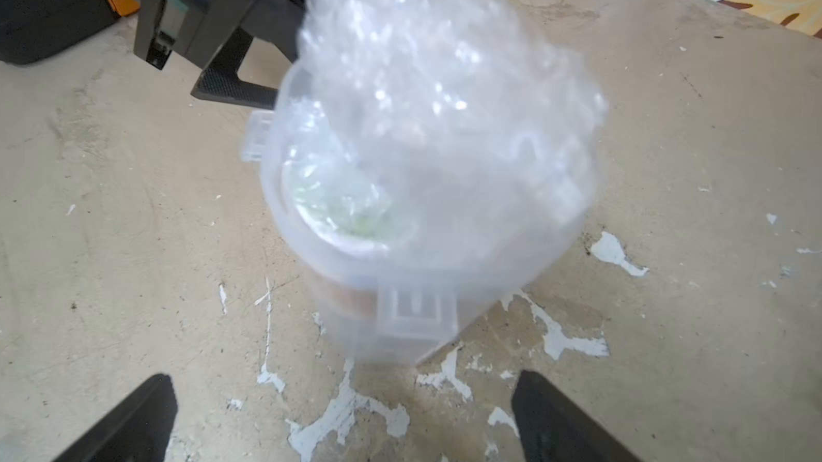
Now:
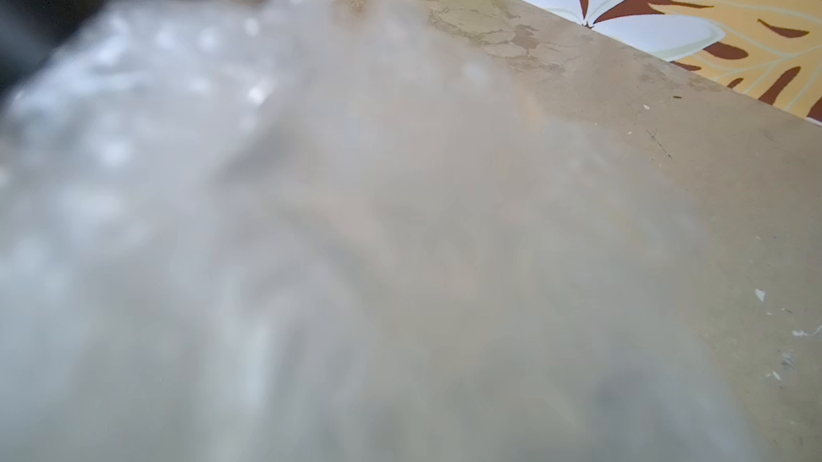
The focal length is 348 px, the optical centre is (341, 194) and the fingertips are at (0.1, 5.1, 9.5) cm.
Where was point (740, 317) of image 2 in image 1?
[747, 236]
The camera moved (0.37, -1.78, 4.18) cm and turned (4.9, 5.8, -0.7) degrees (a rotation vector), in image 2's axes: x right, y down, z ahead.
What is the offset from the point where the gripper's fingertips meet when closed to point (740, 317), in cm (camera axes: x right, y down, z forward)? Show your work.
In image 1: (747, 236)
Lens distortion: small
Without the rotation = (747, 236) rotated by (-4.9, -5.8, 0.7) degrees = (676, 265)
Parallax in x = 676 − 740 = -64 px
Pixels from centre = 676 − 341 = 335 px
Depth = (focal length × move right − pixels from centre × move ahead) / parallax = (348 × 0.37 − 335 × 4.18) / (-64) = (128.76 − 1400.3) / (-64) = -1271.54 / (-64) = 19.9 cm
Right of the camera ≈ 22.9 cm
Down from the camera ≈ 6.5 cm
Offset = (right, down, depth) − fingertips = (22.9, 6.5, 19.9) − (0.1, 5.1, 9.5) = (22.8, 1.4, 10.4) cm
Between the fingers? no
